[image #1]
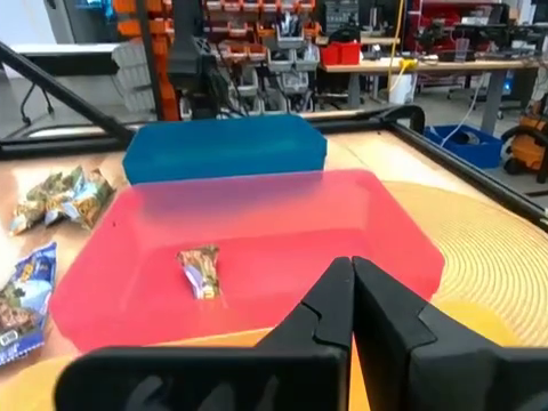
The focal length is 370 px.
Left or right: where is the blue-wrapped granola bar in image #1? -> left
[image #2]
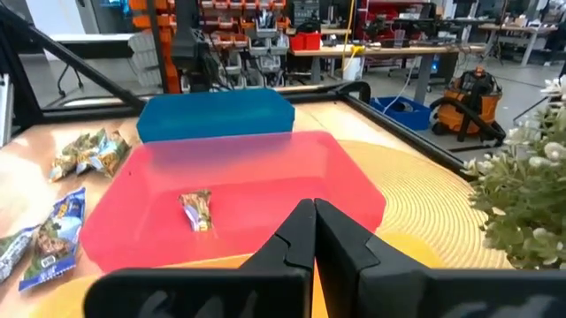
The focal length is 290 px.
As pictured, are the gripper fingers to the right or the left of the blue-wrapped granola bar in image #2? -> right
